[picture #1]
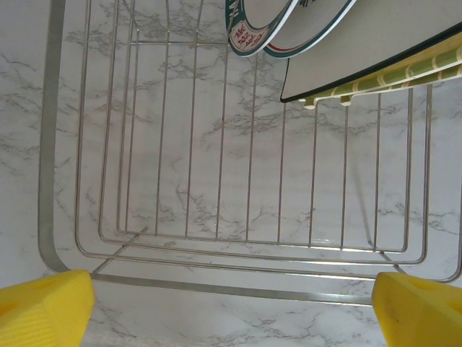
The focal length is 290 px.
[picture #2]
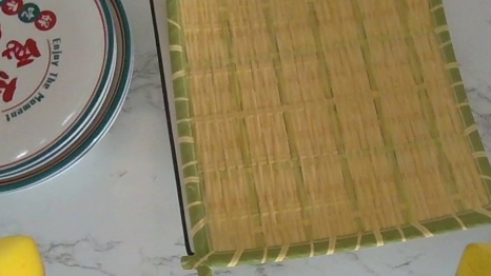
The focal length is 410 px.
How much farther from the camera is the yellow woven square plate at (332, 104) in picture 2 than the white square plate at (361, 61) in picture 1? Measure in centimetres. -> 11.6
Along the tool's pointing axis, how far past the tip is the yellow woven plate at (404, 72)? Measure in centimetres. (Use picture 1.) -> 13.0
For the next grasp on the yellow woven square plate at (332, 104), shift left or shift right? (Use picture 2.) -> right
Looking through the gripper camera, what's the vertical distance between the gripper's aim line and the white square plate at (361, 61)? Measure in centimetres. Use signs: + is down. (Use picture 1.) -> -6.2
